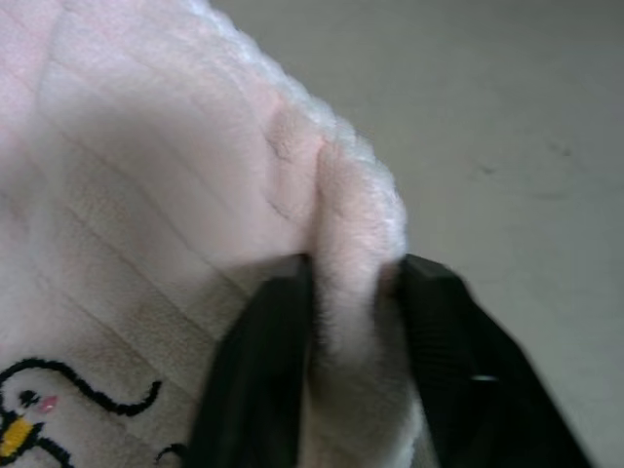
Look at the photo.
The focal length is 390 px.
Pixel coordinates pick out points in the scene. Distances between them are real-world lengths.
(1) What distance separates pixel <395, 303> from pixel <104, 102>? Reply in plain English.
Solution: It's about 9.3 centimetres.
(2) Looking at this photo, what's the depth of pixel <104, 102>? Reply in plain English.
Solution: Roughly 10.4 centimetres.
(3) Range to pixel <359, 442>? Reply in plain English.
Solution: Roughly 8.3 centimetres.
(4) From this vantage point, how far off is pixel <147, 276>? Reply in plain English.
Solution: Estimated at 9.5 centimetres.
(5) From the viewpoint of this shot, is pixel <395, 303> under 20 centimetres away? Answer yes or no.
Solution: yes
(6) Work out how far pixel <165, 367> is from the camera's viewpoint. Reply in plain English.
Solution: Roughly 9.0 centimetres from the viewpoint.
